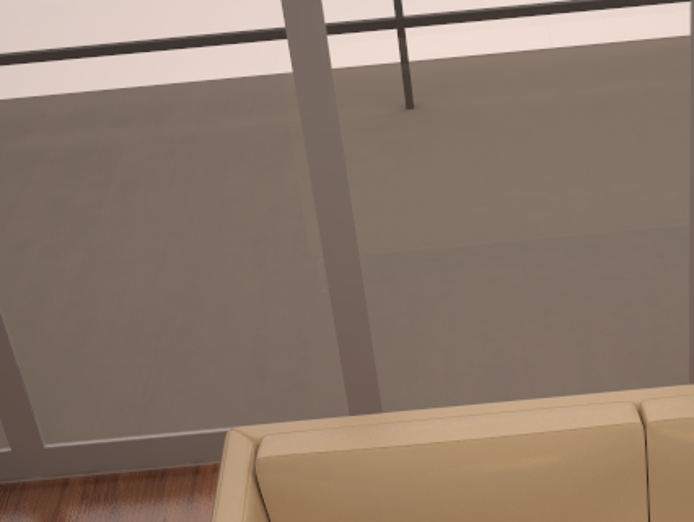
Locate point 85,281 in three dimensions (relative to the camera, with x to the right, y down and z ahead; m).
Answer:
(-0.72, 0.06, 4.13)

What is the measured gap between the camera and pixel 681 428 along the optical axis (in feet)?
9.38

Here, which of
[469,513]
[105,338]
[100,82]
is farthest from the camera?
[105,338]

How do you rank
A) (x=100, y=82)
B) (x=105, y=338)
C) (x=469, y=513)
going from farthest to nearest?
1. (x=105, y=338)
2. (x=100, y=82)
3. (x=469, y=513)

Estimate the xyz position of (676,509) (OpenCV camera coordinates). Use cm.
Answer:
(68, 51, 291)

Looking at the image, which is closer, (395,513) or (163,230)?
(395,513)

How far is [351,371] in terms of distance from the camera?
13.9 ft

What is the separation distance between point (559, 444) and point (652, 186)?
1264 millimetres

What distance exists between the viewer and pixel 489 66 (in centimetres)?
380

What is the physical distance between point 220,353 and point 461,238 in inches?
30.8

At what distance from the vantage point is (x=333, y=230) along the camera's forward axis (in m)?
4.02

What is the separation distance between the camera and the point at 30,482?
4.46 meters

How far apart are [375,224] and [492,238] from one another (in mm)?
326

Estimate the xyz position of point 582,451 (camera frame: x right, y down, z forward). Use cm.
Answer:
(48, 38, 288)

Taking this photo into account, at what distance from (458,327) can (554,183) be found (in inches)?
20.2

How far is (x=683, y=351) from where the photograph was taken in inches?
164

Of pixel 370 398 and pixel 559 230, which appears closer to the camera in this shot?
pixel 559 230

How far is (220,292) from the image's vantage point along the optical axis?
163 inches

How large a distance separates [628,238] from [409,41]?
815mm

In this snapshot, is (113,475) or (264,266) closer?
(264,266)

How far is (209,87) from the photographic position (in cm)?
386

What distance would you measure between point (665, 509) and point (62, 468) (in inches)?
84.5

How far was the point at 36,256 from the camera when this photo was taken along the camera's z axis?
4102 millimetres
